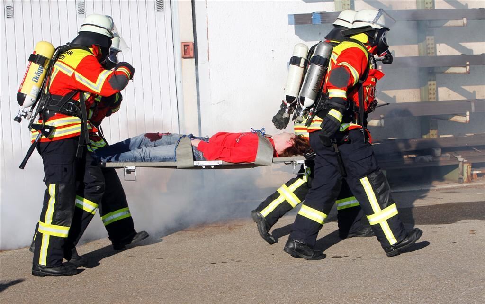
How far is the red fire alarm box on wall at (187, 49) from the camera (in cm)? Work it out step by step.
Edges: (187, 41), (187, 58)
True size ≈ 21.0 cm
Size in the image = 58 - 41 = 17 px
Focal length ≈ 1150 px
Depth = focal length × true size / size in the image = 1150 × 21.0 / 17 = 1420.6 cm
